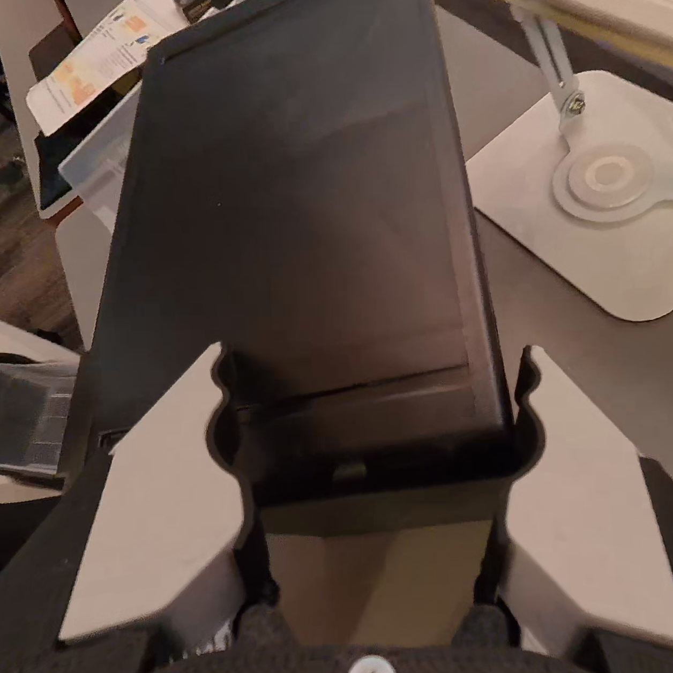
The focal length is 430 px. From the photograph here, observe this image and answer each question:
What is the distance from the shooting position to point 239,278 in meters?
0.169

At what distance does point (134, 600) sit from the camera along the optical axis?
0.060m

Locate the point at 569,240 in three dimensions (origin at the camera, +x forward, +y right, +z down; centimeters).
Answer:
(34.4, 19.1, -7.6)

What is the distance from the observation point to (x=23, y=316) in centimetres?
190.5

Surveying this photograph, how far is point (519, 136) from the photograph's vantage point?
1.344ft

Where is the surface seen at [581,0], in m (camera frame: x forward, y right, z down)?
(0.212, 0.117, -0.155)

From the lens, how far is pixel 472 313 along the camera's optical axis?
4.83 inches

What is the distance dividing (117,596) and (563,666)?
6.0 cm

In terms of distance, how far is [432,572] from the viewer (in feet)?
0.932

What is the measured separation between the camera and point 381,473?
119 mm

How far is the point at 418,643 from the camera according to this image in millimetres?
268

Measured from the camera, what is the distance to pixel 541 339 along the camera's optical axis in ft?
1.060

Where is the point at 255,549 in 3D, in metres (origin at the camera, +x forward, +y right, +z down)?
(0.072, -0.014, 0.037)
